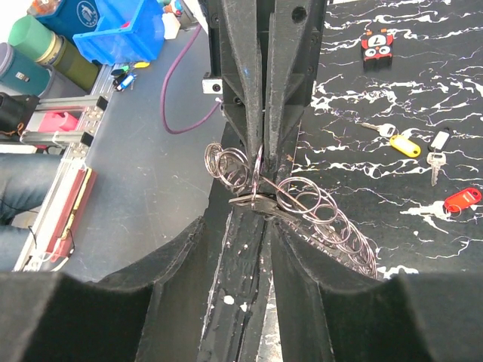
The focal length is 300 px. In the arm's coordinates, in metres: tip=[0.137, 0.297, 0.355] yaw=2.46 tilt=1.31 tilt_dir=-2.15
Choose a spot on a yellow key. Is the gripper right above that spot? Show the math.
Yellow key: at (398, 141)
Spot straight below the gripper: (319, 286)
Offset right in the image ~ 0.148 m
Offset up in the image ~ 0.215 m
Image right, in the arm's axes = (cos(yaw), sin(yaw)) = (cos(2.46), sin(2.46)) = (-0.777, 0.630)
Image up, in the arm's axes = (-sin(yaw), cos(yaw)) = (-0.630, -0.777)
Move = offset right * image right + offset up * image up = 0.148 * (-0.777, 0.630) + 0.215 * (-0.630, -0.777) = (-0.250, -0.074) m
Target = tip + move = (0.137, 0.297) + (-0.250, -0.074) = (-0.113, 0.223) m
Length of the move = sqrt((-0.250)**2 + (-0.074)**2) = 0.261 m
Lined up (within 0.02 m)? 0.261 >= 0.02, so no
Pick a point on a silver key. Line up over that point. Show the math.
Silver key: at (436, 158)
Spot straight below the gripper: (319, 286)
Offset right in the image ~ 0.194 m
Offset up in the image ~ 0.177 m
Image right, in the arm's axes = (cos(yaw), sin(yaw)) = (cos(2.46), sin(2.46)) = (-0.777, 0.630)
Image up, in the arm's axes = (-sin(yaw), cos(yaw)) = (-0.630, -0.777)
Move = offset right * image right + offset up * image up = 0.194 * (-0.777, 0.630) + 0.177 * (-0.630, -0.777) = (-0.262, -0.015) m
Target = tip + move = (0.137, 0.297) + (-0.262, -0.015) = (-0.125, 0.282) m
Length of the move = sqrt((-0.262)**2 + (-0.015)**2) = 0.262 m
Already lined up (within 0.02 m)? 0.262 >= 0.02, so no
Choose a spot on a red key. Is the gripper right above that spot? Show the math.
Red key: at (466, 197)
Spot straight below the gripper: (319, 286)
Offset right in the image ~ 0.215 m
Offset up in the image ~ 0.109 m
Image right, in the arm's axes = (cos(yaw), sin(yaw)) = (cos(2.46), sin(2.46)) = (-0.777, 0.630)
Image up, in the arm's axes = (-sin(yaw), cos(yaw)) = (-0.630, -0.777)
Move = offset right * image right + offset up * image up = 0.215 * (-0.777, 0.630) + 0.109 * (-0.630, -0.777) = (-0.236, 0.051) m
Target = tip + move = (0.137, 0.297) + (-0.236, 0.051) = (-0.099, 0.348) m
Length of the move = sqrt((-0.236)**2 + 0.051**2) = 0.241 m
Lined up (within 0.02 m)? 0.241 >= 0.02, so no
